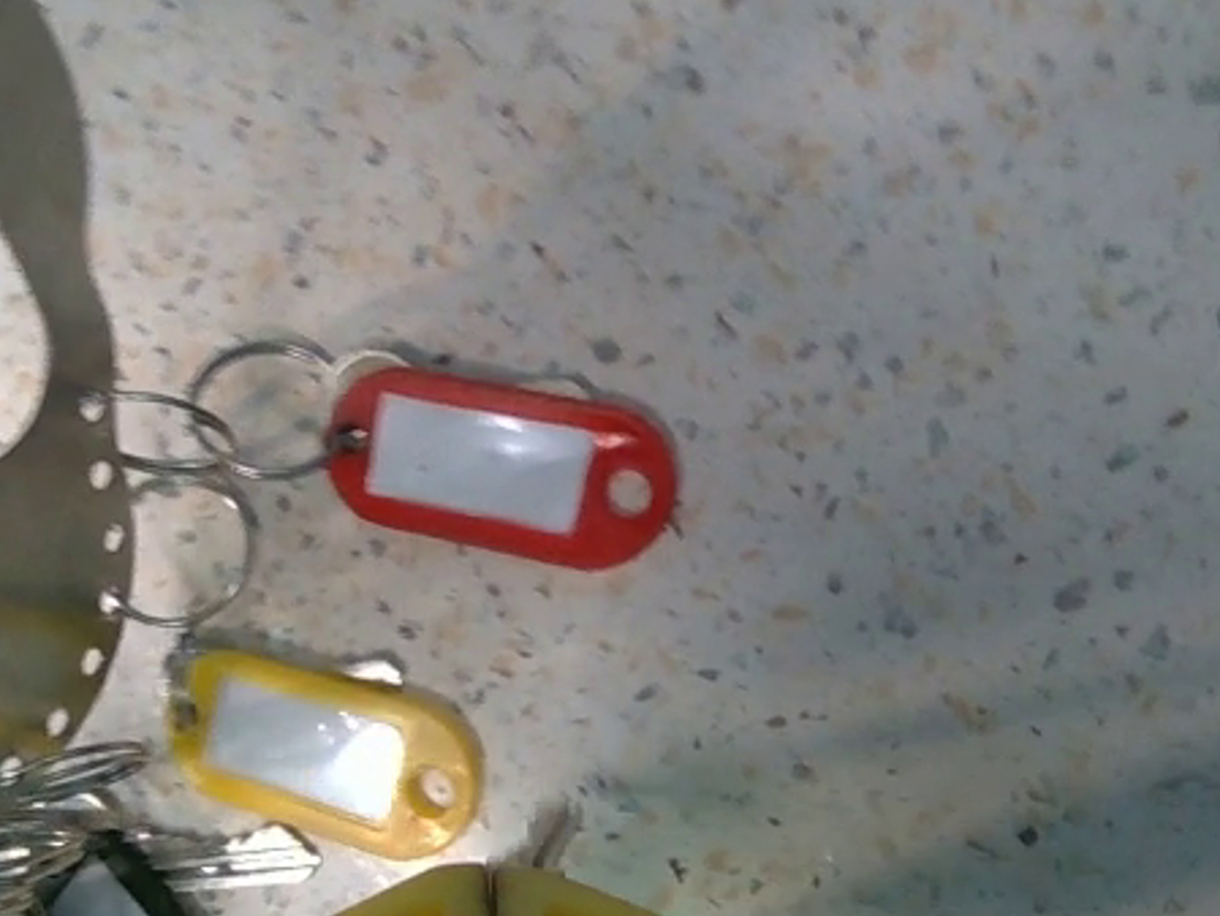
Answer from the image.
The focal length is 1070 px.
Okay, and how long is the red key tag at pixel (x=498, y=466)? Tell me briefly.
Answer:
4.9 cm, roughly.
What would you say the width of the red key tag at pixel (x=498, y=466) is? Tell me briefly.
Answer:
Something like 2.2 cm.
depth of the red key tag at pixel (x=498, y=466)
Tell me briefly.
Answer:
The red key tag at pixel (x=498, y=466) sits about 14.3 cm away.
